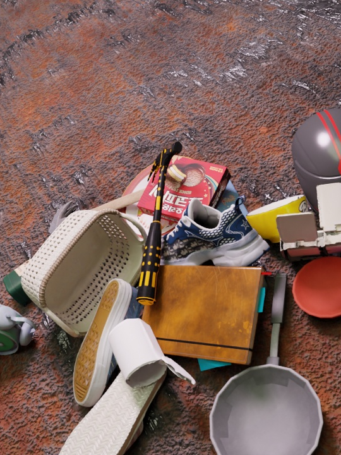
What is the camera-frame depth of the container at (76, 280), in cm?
113.9
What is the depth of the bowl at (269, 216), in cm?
109.3
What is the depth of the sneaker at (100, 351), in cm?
107.3
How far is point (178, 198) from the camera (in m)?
1.175
